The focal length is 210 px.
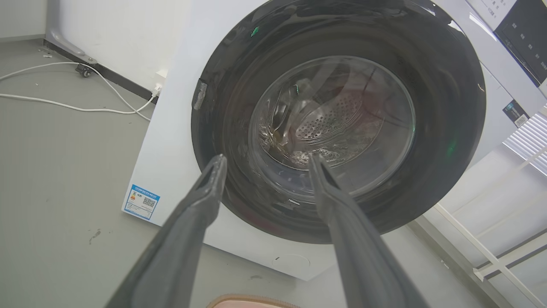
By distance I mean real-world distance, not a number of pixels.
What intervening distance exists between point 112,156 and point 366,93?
804 millimetres

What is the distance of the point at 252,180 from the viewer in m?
0.448

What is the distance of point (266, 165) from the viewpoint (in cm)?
46.3

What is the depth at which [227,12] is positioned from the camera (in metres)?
0.296

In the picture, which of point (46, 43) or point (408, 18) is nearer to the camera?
point (408, 18)

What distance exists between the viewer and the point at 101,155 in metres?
0.691

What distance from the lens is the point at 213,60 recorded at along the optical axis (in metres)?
0.313

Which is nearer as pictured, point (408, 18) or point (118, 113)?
point (408, 18)

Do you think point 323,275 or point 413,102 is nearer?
point 413,102

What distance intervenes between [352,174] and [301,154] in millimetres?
126

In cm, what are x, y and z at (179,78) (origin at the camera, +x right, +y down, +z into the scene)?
(-15.5, -11.8, 35.2)

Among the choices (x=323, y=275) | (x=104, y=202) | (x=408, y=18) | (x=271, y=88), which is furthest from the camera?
(x=323, y=275)

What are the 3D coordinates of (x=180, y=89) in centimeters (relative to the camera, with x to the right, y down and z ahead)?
(-15.9, -10.1, 36.3)

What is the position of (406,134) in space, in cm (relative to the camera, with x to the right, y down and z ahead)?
(25.0, -2.6, 38.4)

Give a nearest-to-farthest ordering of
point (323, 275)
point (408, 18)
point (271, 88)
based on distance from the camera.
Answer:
point (408, 18)
point (271, 88)
point (323, 275)

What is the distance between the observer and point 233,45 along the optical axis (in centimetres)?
30.1

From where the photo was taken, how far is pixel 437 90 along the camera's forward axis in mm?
316

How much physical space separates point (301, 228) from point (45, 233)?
59.8cm

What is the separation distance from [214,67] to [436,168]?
0.428 meters

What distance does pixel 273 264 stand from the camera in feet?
2.172

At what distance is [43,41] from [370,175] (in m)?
1.437

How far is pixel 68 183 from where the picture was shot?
0.571 meters

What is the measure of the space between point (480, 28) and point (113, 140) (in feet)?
3.396
